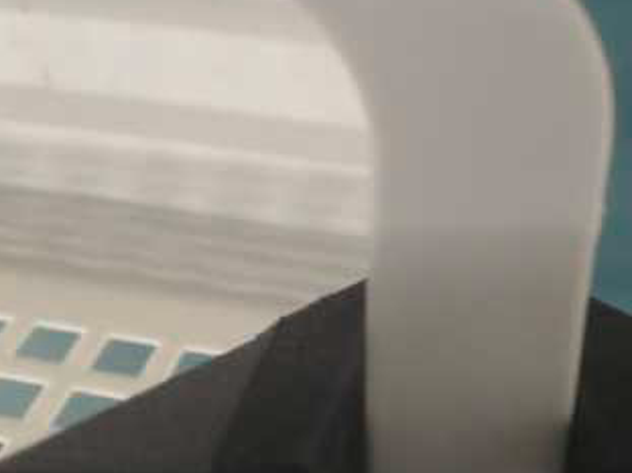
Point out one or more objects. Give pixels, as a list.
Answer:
- basket (94, 68)

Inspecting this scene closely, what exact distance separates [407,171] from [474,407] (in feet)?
0.076

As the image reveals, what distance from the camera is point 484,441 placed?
117mm

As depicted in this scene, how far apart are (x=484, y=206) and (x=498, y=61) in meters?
0.012

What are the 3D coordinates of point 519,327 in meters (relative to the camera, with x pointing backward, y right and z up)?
(-0.110, 0.017, -0.008)

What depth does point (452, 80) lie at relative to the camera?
3.97 inches

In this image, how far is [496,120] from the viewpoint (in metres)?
0.102

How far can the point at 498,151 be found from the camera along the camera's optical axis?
0.103 m

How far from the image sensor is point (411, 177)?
10.6cm

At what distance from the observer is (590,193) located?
0.103 metres

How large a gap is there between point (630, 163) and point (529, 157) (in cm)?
45.6

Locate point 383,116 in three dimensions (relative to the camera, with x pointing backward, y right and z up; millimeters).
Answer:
(-104, 5, 9)

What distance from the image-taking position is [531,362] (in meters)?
0.111

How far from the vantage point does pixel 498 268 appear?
10.8 cm
